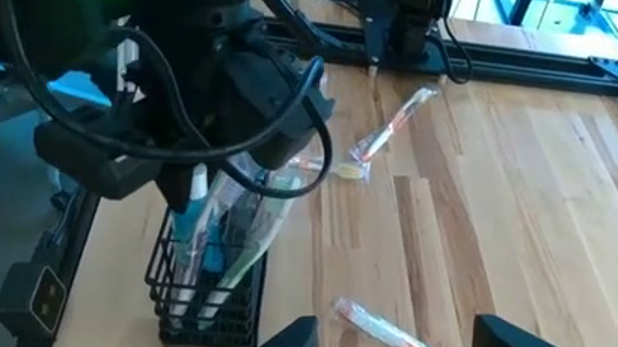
With respect to the wrapper @ (373, 325), the white cap @ (199, 181) is positioned to the left in the frame.
In image terms, the vertical direction the white cap @ (199, 181) must move to reach the wrapper @ (373, 325) is down.
